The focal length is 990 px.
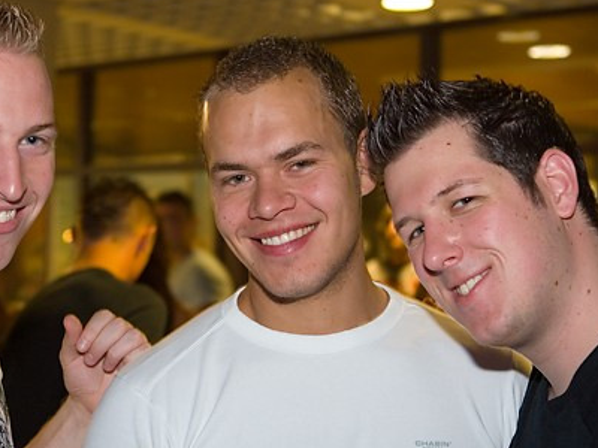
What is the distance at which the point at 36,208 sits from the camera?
1.81 m

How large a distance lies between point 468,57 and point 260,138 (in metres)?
6.37

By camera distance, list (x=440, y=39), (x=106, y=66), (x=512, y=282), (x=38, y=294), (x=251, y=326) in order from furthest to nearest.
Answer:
(x=106, y=66)
(x=440, y=39)
(x=38, y=294)
(x=251, y=326)
(x=512, y=282)

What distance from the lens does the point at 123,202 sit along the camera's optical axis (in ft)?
14.5

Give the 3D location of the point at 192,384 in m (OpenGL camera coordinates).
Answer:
(-0.21, -0.31, -1.90)

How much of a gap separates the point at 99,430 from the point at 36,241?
7275mm

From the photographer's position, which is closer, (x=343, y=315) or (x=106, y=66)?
(x=343, y=315)

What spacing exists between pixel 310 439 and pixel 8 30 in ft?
3.08

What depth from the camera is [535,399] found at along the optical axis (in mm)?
1783

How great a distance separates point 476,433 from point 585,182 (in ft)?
1.75

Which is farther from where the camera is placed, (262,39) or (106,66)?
(106,66)

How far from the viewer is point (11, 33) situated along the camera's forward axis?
1.73m

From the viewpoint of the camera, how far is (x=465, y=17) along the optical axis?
25.7ft

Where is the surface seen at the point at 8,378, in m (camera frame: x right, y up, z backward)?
(-1.04, -0.56, -3.50)

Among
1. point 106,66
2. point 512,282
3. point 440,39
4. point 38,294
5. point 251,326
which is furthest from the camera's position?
point 106,66

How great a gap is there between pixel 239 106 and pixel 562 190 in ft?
2.23

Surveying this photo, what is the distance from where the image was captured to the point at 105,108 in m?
10.0

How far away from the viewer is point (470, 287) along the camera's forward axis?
1700mm

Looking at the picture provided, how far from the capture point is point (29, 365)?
3.49 m

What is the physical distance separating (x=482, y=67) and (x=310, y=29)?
1436mm

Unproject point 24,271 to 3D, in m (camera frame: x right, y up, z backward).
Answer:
(-2.52, -0.43, -8.99)

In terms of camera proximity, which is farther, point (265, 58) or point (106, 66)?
point (106, 66)

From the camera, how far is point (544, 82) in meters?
7.94
